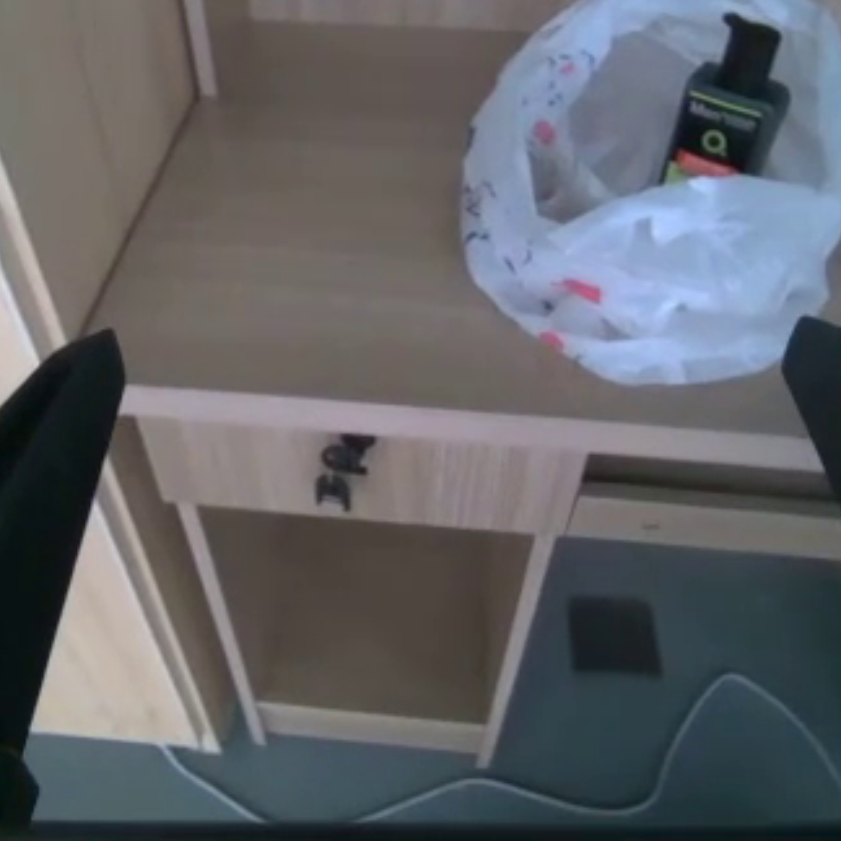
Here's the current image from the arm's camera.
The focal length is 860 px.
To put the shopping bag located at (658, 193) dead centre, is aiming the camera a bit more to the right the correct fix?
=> yes
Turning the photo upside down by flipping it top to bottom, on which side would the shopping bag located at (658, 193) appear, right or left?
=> right
